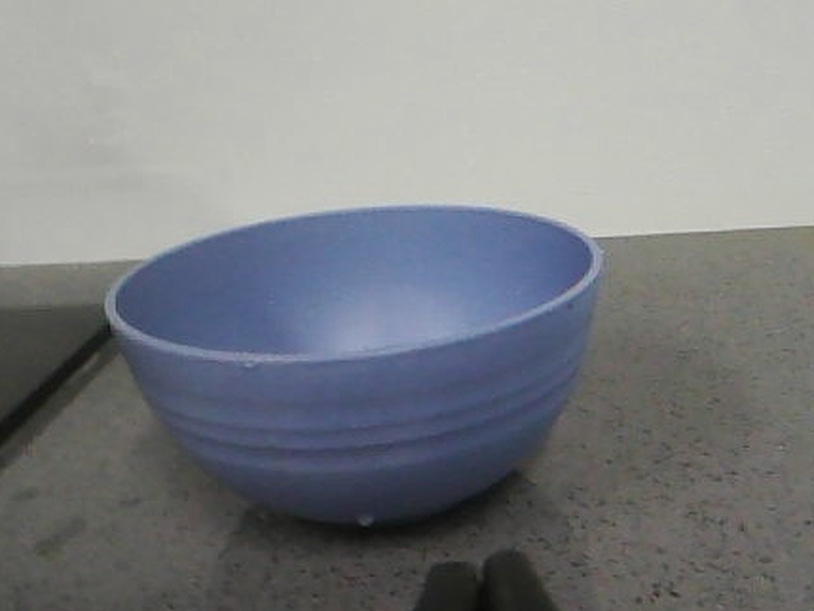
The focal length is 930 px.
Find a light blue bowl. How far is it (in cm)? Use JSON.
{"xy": [365, 365], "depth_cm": 22.0}
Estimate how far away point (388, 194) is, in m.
0.562
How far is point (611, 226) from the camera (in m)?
0.568
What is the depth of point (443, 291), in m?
0.344
